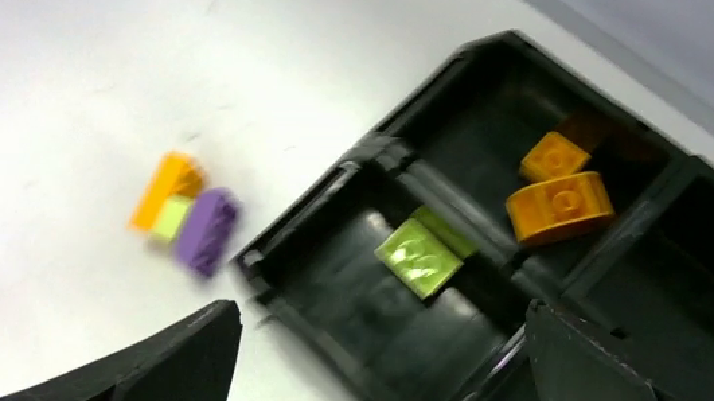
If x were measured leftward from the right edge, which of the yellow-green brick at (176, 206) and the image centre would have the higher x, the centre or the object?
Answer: The object.
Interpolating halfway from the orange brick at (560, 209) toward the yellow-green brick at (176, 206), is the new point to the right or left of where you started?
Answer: Left.
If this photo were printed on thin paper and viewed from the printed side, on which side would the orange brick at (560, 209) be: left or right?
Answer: Right.
